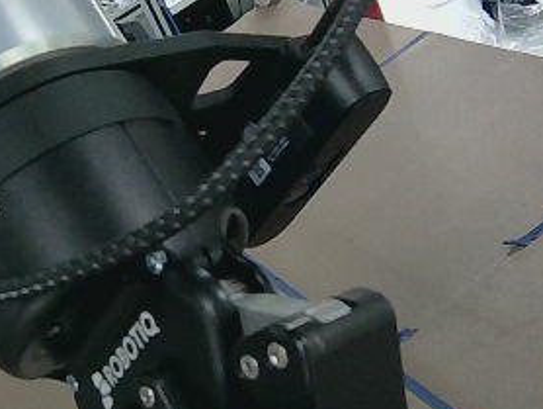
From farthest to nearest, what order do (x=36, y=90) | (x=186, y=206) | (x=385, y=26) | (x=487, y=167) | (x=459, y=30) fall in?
1. (x=459, y=30)
2. (x=385, y=26)
3. (x=487, y=167)
4. (x=36, y=90)
5. (x=186, y=206)

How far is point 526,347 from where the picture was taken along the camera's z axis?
2.306 feet

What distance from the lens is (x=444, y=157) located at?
0.95m

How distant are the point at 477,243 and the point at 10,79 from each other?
63.6 centimetres

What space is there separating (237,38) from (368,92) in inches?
1.64

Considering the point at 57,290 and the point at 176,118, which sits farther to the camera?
the point at 176,118

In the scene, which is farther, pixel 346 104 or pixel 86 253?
pixel 346 104

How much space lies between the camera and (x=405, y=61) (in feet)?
3.77

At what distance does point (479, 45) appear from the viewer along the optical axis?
1.10 m

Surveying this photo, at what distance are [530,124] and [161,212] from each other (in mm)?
767

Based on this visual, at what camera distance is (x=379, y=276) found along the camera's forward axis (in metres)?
0.83

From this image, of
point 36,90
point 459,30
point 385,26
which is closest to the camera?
point 36,90

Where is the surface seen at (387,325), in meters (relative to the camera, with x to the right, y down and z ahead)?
(0.024, 0.026, 0.195)

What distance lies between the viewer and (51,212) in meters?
0.23

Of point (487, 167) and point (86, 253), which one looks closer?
point (86, 253)

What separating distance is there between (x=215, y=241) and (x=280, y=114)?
0.117 feet

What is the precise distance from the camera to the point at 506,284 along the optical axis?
30.11 inches

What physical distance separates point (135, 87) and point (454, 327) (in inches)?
21.50

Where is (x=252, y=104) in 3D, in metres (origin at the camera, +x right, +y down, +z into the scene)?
(-0.006, -0.031, 0.282)

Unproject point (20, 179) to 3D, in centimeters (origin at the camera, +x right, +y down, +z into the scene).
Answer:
(-6.5, -0.7, 23.0)

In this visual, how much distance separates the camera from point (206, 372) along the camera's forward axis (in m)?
0.22

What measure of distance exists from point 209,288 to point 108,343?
0.124ft

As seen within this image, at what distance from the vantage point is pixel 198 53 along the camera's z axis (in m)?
0.26
